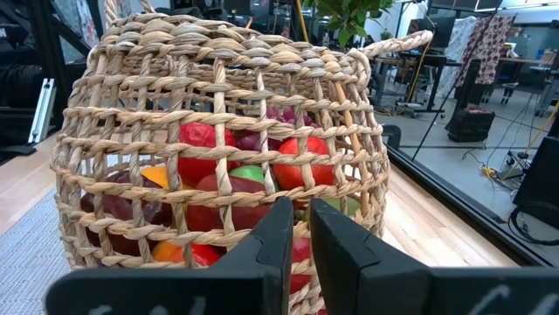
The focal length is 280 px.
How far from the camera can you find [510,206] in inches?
90.66

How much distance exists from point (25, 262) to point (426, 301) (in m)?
0.379

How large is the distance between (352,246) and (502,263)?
1.269 feet

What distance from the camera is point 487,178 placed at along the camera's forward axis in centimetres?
280.5

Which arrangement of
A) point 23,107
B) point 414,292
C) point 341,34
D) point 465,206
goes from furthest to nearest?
point 23,107, point 341,34, point 465,206, point 414,292

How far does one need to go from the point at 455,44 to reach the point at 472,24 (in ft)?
1.060

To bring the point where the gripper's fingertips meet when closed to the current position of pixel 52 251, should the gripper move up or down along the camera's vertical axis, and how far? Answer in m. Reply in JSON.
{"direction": "down", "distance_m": 0.080}

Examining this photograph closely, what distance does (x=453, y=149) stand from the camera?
3.501 m

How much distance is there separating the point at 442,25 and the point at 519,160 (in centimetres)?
259.0

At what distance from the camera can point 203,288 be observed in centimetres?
3.5

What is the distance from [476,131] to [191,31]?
4.411 metres

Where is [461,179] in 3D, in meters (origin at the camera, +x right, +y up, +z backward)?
(1.772, -0.198, -2.706)

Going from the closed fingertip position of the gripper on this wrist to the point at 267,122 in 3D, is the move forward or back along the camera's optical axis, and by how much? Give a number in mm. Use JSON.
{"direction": "forward", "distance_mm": 27}

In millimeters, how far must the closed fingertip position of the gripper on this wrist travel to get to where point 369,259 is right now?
49

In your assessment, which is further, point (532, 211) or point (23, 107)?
point (532, 211)

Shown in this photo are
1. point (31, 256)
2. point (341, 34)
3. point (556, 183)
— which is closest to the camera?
point (31, 256)

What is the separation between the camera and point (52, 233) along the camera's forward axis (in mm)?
326

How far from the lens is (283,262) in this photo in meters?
0.062

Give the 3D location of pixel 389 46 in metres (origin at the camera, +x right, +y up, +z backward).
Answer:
(0.102, 0.102, -0.256)

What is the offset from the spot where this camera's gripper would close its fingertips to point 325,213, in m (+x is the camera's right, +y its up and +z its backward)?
(0.004, 0.001, 0.020)

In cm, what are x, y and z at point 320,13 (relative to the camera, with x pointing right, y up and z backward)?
(8.8, 30.2, -58.5)

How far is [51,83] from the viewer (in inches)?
24.47

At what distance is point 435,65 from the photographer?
4457mm

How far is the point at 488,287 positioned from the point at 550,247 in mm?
2550

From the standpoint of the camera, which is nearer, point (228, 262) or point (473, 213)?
point (228, 262)

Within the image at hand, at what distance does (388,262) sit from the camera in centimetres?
5.9

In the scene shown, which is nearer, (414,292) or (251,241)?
(414,292)
